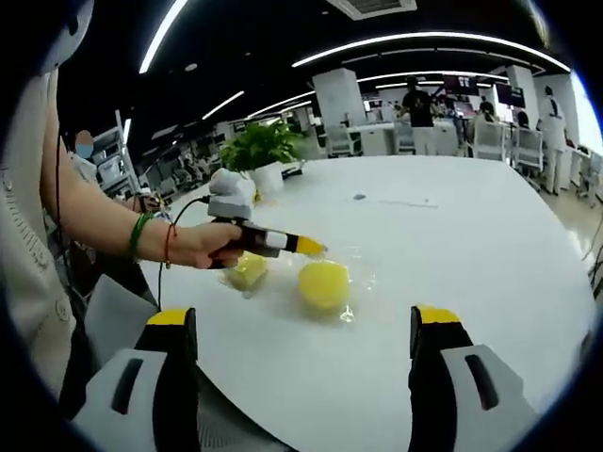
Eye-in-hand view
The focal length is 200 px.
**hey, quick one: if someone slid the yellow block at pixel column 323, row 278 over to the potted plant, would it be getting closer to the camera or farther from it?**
farther

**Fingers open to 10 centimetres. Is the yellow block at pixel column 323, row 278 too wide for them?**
no

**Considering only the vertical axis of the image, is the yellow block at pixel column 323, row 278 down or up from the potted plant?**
down

